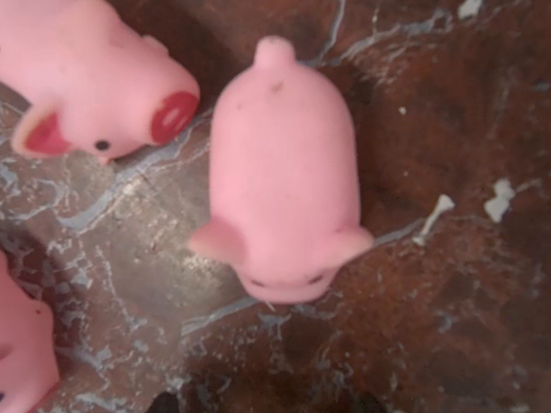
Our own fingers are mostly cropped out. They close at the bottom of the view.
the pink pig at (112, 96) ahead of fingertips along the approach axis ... 1.0 centimetres
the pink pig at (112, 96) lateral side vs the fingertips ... left
